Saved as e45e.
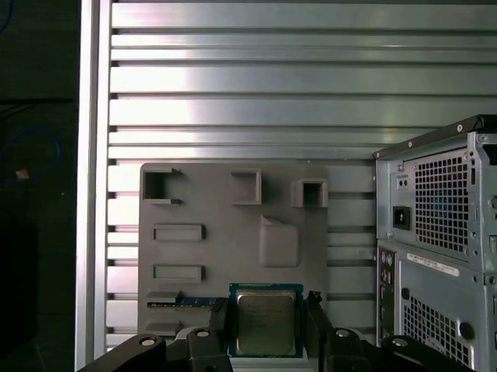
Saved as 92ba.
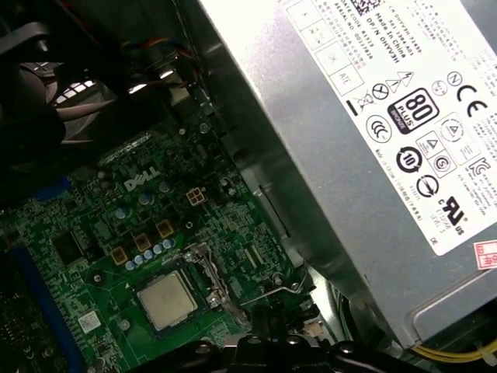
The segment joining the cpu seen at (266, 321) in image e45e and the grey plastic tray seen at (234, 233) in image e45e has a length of 209 millimeters.
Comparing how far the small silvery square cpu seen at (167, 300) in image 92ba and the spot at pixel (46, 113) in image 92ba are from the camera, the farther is the small silvery square cpu seen at (167, 300) in image 92ba.
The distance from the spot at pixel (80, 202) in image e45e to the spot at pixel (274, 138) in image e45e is 244 millimeters.
